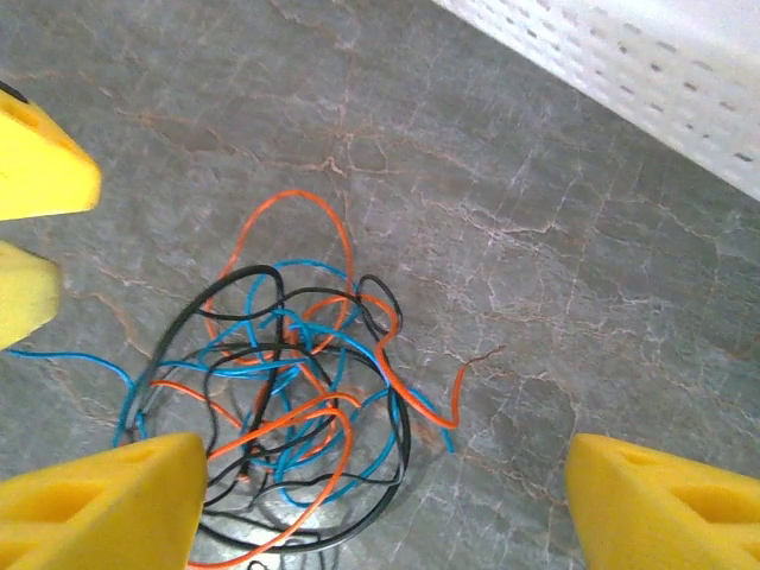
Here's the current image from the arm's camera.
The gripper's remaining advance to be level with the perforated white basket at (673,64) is 0.06 m.
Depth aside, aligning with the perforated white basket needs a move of 0.08 m right and 0.07 m up.
